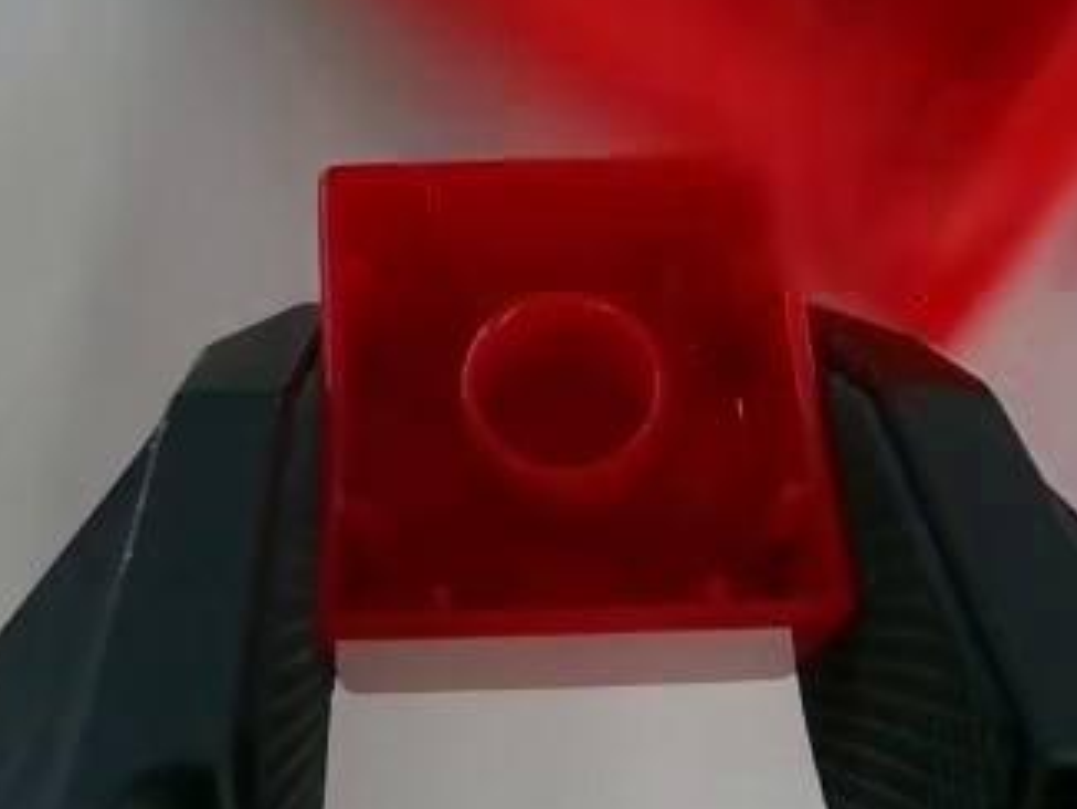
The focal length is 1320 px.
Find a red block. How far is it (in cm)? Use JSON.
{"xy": [574, 386], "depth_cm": 8.3}
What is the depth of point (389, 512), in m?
0.079
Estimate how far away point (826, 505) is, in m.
0.075
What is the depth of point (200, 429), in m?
0.074
